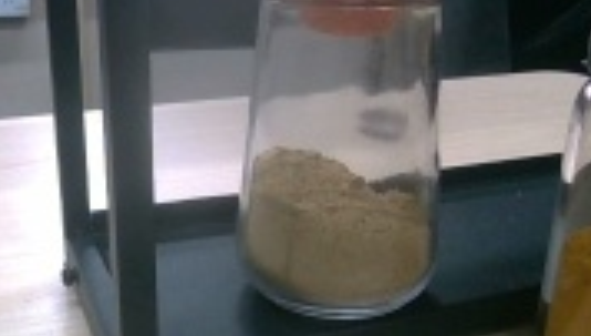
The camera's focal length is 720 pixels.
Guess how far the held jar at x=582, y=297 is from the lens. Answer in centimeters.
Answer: Roughly 20.7 centimeters from the viewpoint.
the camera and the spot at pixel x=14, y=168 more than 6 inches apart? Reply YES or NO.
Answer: YES
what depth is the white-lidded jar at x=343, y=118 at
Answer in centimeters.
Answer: 21.2 centimeters from the camera.
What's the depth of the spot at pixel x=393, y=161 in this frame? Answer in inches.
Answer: Estimated at 8.6 inches.
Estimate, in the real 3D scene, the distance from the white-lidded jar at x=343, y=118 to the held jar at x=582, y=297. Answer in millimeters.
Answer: Roughly 81 millimeters in a straight line.
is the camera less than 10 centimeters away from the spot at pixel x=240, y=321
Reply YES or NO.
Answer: NO
